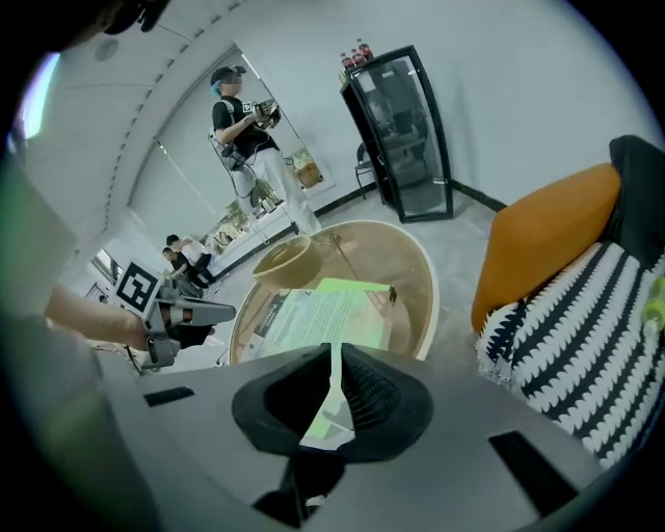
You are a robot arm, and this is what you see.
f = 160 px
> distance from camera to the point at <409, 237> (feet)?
1.1 ft.
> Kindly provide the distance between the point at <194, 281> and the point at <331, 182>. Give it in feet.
10.0 ft.
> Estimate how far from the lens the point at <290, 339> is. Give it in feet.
0.7 ft.
